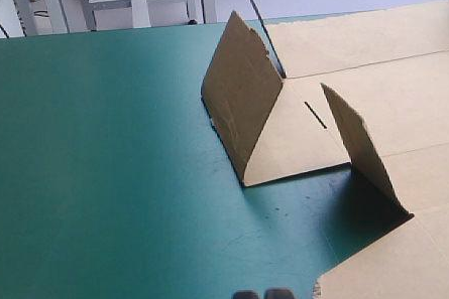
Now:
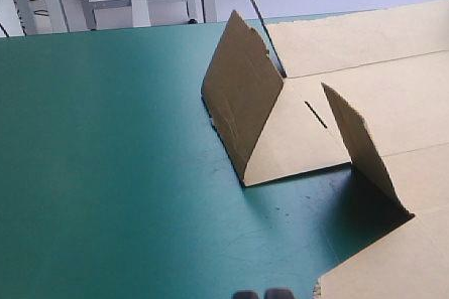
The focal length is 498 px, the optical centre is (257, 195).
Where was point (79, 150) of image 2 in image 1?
[79, 151]
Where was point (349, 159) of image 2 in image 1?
[349, 159]
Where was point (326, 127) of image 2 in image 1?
[325, 127]
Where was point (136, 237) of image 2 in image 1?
[136, 237]
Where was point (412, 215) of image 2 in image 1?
[411, 215]
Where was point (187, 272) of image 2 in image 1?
[187, 272]
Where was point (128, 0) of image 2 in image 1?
[128, 1]
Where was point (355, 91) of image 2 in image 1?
[355, 91]
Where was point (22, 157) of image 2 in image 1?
[22, 158]
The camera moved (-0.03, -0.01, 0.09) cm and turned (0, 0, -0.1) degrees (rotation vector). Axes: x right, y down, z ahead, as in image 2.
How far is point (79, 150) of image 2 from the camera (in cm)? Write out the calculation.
Same point in image 1: (79, 151)
Lens distortion: small
With the camera's turn undone = (79, 151) rotated by (0, 0, 0.1) degrees = (79, 151)
Disparity in y = 151 - 150 = 1 px, too small to triangulate
Depth ~ 48.3 cm
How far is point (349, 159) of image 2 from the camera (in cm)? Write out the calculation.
Same point in image 1: (349, 159)
Lens distortion: small
With the camera's turn undone = (349, 159) rotated by (0, 0, 0.1) degrees = (349, 159)
Disparity in x = 349 - 349 = 0 px, too small to triangulate
Depth ~ 46.0 cm
